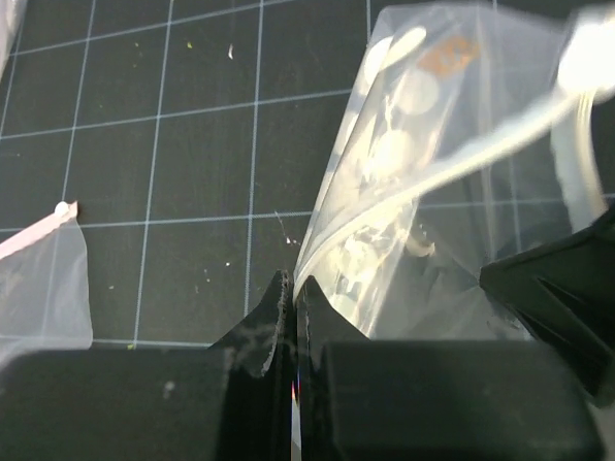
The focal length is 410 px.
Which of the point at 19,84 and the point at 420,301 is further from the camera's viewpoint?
the point at 19,84

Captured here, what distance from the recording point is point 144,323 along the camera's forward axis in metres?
0.350

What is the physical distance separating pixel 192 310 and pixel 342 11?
0.978 feet

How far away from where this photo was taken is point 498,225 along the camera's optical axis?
29.4 centimetres

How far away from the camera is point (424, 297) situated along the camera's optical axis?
296 millimetres

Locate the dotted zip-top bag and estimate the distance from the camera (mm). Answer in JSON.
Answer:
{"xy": [417, 183], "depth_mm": 317}

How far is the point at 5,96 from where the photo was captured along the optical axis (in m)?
0.461

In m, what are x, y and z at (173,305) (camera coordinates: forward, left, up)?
(0.347, 0.115, -0.065)

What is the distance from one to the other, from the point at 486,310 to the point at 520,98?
166 mm

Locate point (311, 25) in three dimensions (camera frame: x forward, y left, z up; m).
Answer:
(0.375, -0.003, 0.189)

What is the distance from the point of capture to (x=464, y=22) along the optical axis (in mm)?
331

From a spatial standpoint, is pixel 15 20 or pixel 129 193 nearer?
pixel 129 193

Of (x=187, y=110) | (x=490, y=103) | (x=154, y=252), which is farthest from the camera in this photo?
(x=187, y=110)

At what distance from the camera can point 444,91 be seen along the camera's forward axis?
32.4 cm

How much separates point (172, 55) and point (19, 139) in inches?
7.86

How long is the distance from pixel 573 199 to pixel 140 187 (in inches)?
14.21

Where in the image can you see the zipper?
[478, 146]

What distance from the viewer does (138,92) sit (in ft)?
1.348

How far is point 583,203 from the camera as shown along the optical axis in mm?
283
